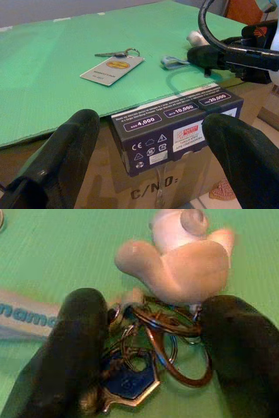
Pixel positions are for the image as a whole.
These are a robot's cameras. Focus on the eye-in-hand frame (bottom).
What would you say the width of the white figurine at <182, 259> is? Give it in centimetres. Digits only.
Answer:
3.2
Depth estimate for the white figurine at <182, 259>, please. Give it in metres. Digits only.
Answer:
0.092
